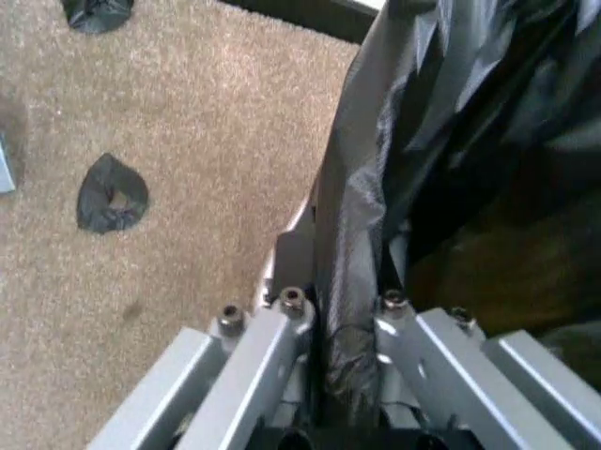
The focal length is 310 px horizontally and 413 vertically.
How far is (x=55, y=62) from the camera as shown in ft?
1.023

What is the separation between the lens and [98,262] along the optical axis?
296mm

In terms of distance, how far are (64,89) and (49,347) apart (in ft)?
0.628

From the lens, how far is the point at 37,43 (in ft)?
1.011

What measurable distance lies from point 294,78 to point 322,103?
0.157 ft

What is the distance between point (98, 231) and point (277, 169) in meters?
0.202

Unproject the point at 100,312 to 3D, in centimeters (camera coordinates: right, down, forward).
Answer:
(-18.9, 6.2, 29.0)

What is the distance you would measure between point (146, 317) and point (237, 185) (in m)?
0.145

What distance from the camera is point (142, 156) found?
1.079ft

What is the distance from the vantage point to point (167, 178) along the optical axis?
13.19 inches

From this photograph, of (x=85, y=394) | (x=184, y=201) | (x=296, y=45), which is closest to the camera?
(x=85, y=394)

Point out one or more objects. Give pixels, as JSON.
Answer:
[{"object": "garbage bag", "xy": [352, 280]}]

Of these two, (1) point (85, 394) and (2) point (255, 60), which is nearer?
(1) point (85, 394)

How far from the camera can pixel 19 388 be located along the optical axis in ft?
0.850

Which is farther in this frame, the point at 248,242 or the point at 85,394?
the point at 248,242

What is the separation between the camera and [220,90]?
37.7 cm

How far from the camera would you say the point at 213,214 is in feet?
1.143

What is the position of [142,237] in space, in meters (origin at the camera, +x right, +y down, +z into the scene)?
(-0.162, 0.009, 0.315)
